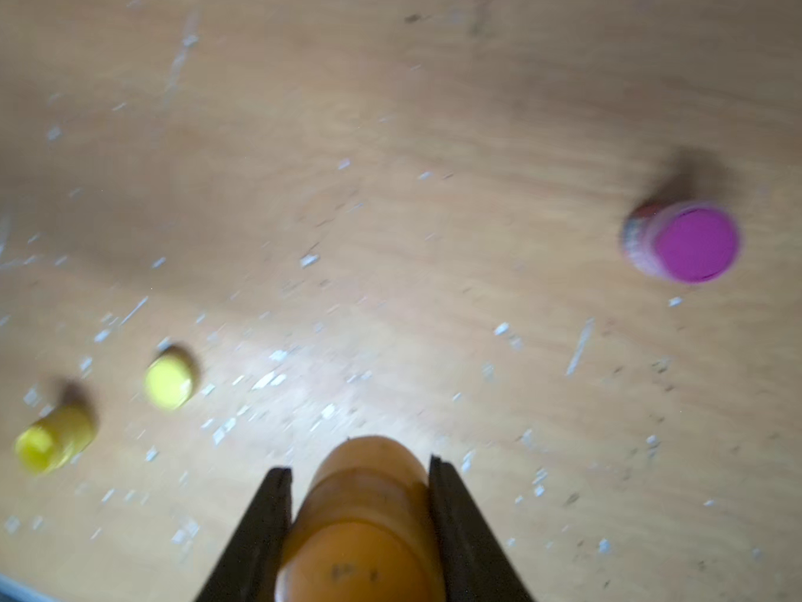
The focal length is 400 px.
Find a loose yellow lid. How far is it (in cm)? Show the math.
Pixel: (169, 379)
Edge pixels: (151, 400), (190, 361)
Size in the image = sqrt((190 - 151)^2 + (400 - 361)^2) = 55 px
True size: about 3.7 cm
Distance from the camera = focal length * true size / size in the image = 400 * 3.7 / 55 = 26.9 cm
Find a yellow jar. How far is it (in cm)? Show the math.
Pixel: (55, 438)
Edge pixels: (40, 418), (71, 458)
Size in the image = sqrt((71 - 40)^2 + (458 - 418)^2) = 51 px
True size: about 3.2 cm
Distance from the camera = focal length * true size / size in the image = 400 * 3.2 / 51 = 25.1 cm
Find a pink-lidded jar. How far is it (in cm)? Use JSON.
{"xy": [687, 242], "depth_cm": 16.9}
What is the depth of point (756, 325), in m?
0.20
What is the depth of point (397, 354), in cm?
23.6
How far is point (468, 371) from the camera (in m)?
0.23
